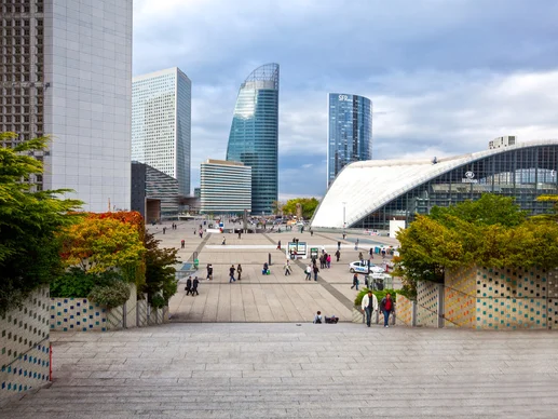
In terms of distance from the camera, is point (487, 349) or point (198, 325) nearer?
point (487, 349)

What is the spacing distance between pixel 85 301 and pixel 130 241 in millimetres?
2267

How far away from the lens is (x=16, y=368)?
7.70 metres

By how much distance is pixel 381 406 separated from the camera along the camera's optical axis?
23.3 feet

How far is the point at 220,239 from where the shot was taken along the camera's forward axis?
2373 inches

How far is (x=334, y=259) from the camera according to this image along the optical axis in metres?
39.9

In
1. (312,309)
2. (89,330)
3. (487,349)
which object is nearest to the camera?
(487,349)

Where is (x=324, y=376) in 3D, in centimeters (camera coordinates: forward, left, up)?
(865, -90, -333)

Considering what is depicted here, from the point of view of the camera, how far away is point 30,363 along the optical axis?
808 cm

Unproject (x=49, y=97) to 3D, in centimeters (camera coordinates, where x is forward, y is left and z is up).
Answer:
(5458, 2974, 1445)

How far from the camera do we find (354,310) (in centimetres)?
1761

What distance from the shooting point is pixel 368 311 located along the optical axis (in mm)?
14504

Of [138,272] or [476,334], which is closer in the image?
[476,334]

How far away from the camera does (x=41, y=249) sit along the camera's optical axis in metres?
8.19

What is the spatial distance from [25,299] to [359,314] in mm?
12380

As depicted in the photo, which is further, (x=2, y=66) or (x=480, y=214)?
(x=2, y=66)

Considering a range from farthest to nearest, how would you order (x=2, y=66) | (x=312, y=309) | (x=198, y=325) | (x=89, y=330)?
(x=2, y=66), (x=312, y=309), (x=198, y=325), (x=89, y=330)

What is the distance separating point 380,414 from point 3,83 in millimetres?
61541

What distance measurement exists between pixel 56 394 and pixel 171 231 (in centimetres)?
7198

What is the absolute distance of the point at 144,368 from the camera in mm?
8921

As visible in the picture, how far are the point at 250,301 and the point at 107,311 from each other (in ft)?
30.7

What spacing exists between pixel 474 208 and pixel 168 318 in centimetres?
1501

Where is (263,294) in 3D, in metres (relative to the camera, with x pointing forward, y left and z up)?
(23.41, 0.83, -4.60)
